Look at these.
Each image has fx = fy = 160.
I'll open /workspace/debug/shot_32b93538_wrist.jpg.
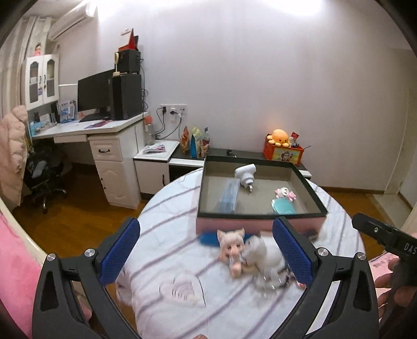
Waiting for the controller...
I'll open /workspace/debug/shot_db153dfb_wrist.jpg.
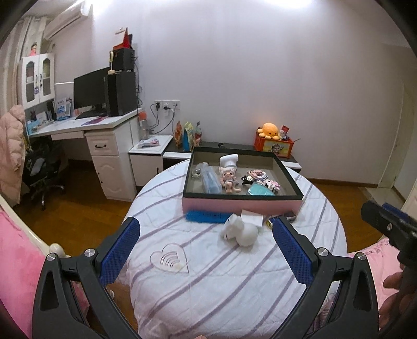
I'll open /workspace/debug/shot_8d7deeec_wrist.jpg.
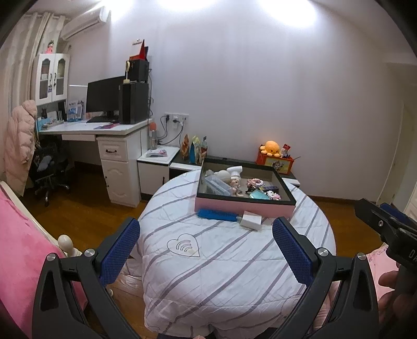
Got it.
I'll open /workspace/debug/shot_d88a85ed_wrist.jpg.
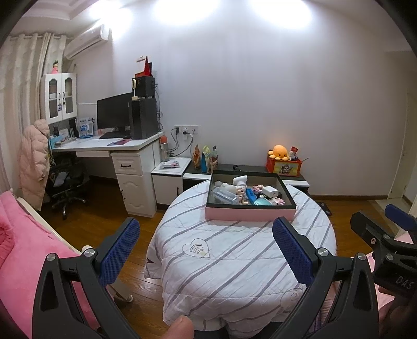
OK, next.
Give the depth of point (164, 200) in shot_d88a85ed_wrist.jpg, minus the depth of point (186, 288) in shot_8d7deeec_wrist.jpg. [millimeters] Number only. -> 1306
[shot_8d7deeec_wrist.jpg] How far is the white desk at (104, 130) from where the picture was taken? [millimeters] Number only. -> 1055
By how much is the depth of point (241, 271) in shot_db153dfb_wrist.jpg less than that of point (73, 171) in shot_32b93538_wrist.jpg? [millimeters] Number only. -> 1505
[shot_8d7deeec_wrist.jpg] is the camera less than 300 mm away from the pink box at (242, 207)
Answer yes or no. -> no
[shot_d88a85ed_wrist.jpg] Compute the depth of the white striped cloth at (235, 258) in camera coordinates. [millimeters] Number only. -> 333
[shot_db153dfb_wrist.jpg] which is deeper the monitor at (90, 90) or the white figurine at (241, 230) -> monitor
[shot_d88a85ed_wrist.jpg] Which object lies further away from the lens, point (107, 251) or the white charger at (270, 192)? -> white charger at (270, 192)
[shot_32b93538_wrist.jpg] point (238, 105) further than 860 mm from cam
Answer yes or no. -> yes
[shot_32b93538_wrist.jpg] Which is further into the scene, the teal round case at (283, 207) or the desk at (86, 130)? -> desk
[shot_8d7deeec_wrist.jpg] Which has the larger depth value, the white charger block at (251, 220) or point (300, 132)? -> point (300, 132)
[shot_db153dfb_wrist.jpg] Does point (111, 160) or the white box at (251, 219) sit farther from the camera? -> point (111, 160)
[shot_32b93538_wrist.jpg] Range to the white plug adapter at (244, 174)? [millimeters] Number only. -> 412
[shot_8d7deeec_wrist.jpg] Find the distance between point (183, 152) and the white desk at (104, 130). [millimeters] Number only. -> 734
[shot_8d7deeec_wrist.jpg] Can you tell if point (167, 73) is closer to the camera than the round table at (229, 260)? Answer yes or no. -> no
